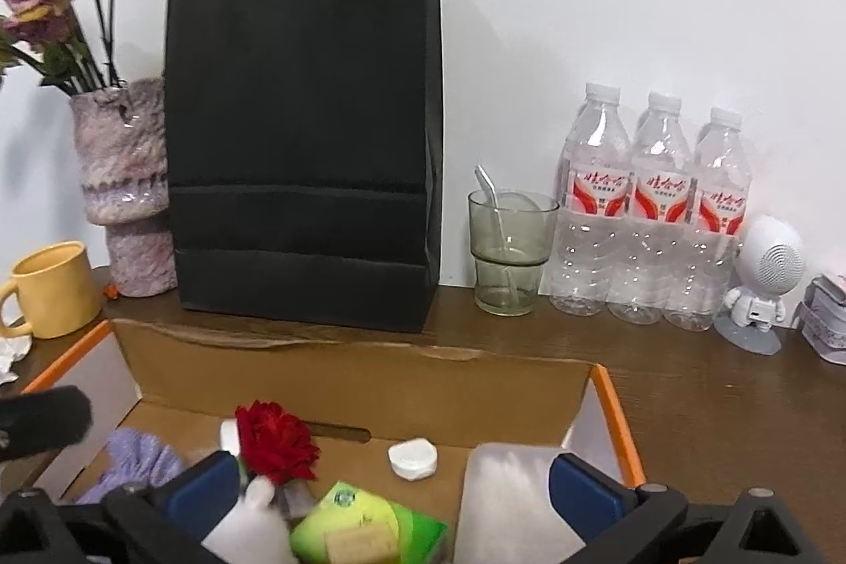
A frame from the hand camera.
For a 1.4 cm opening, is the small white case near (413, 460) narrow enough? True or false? False.
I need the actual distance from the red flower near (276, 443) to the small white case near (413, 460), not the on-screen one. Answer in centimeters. 8.1 cm.
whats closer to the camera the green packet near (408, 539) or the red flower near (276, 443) The green packet.
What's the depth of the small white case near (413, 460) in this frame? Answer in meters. 0.286 m.
